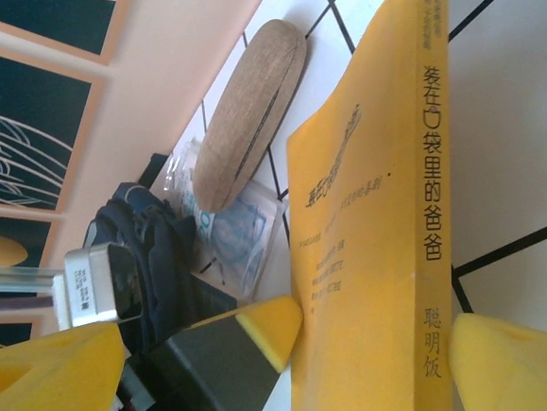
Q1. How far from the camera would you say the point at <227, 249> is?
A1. 31.5 cm

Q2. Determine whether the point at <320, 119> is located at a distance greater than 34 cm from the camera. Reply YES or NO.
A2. NO

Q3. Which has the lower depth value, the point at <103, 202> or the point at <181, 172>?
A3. The point at <181, 172>

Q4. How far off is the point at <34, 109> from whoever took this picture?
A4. 45.7 cm

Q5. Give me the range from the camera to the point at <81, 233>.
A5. 72.2 cm

